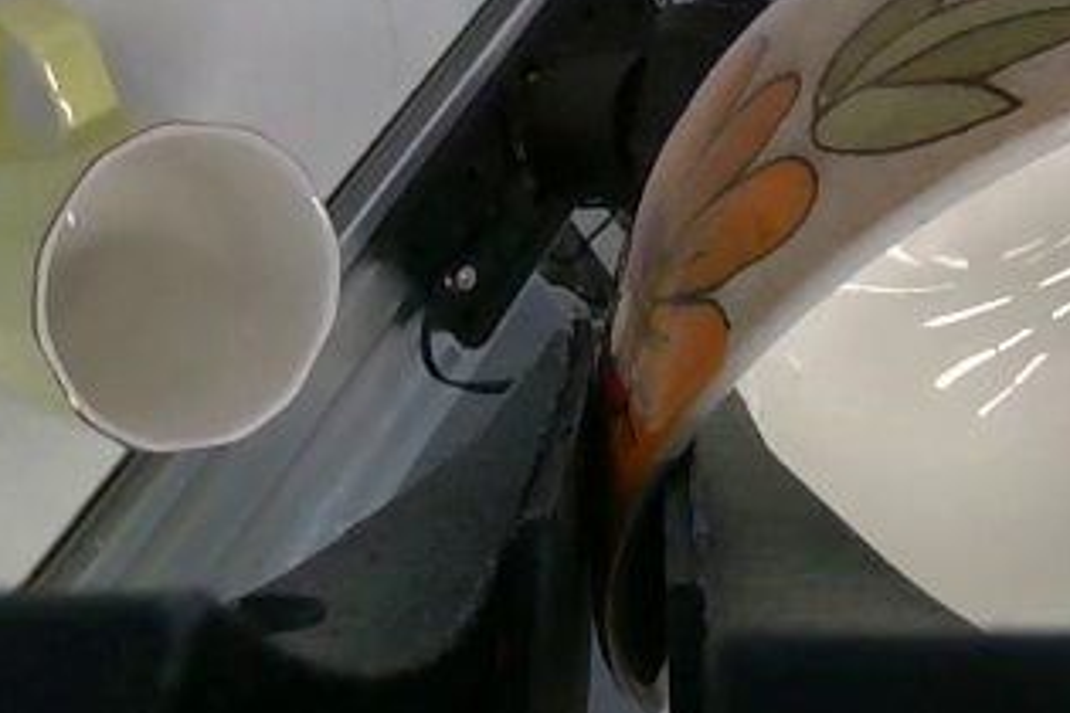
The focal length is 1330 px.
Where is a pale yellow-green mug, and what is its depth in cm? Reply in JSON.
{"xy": [110, 269], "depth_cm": 40.8}
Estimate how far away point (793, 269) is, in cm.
10.0
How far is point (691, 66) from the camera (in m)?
0.479
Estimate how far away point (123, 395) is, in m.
0.340
